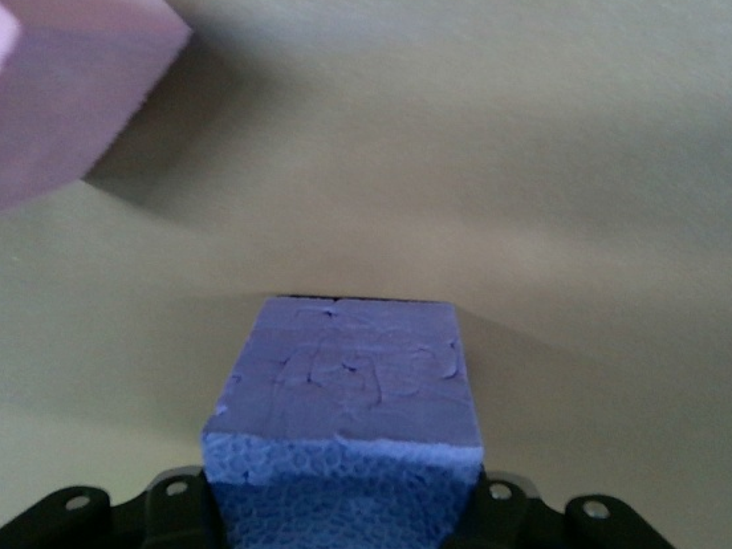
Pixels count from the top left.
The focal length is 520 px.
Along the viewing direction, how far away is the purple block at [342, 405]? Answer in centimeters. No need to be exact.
12 cm

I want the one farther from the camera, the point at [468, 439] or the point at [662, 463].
the point at [662, 463]

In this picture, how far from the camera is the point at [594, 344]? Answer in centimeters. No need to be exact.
16 cm

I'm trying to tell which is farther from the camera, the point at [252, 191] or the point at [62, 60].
the point at [252, 191]

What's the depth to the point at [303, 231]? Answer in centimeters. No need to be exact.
16 cm

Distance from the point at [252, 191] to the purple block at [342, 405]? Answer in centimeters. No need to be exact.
7 cm

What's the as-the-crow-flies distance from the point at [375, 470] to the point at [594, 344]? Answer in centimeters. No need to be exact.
8 cm

